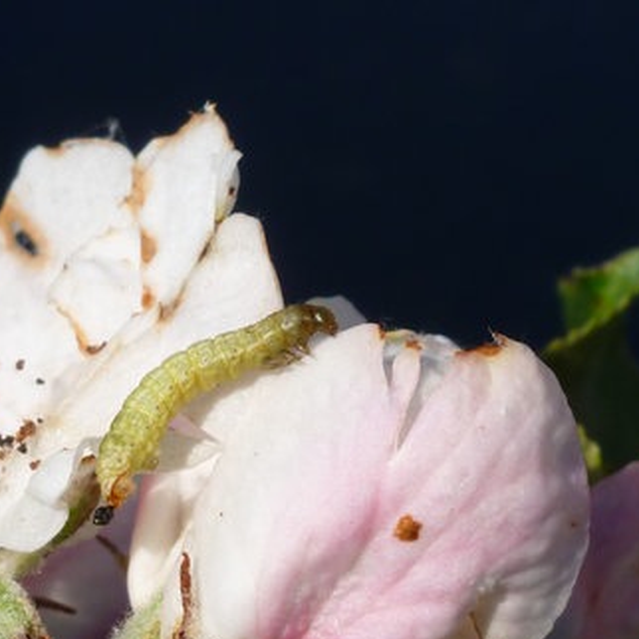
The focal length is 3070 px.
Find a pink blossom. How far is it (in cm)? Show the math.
Location: (368, 524)
Opposite edges: (133, 604), (574, 433)
Span in the image = √((574 - 133)² + (604 - 433)²) = 473 px
Physical span ≈ 1.7 cm
Distance from the camera = focal length · physical span / span in the image = 3070 · 1.7 / 473 = 11.0 cm
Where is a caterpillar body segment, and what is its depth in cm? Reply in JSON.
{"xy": [191, 383], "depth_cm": 11.1}
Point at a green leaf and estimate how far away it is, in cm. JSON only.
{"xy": [612, 364], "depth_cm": 14.4}
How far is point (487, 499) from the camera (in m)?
0.107
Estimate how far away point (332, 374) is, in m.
0.108
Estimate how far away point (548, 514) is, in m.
0.107
